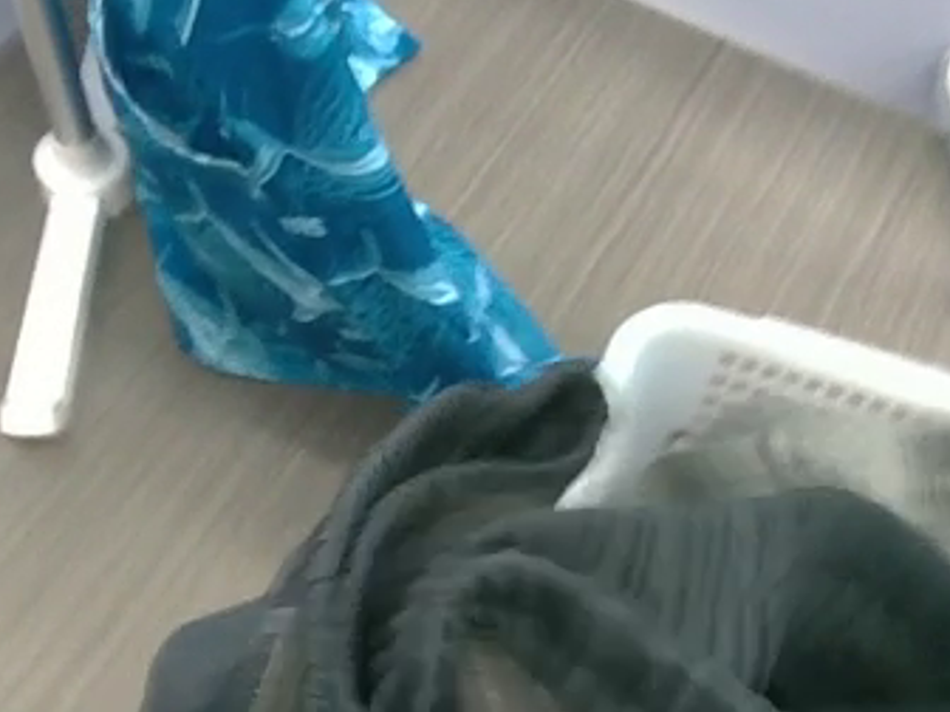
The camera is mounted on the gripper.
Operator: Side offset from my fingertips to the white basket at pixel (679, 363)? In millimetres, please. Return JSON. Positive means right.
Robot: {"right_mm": 134}
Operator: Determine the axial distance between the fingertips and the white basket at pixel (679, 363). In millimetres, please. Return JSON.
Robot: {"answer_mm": 306}
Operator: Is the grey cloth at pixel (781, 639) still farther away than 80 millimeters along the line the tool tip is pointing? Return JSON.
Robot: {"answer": false}
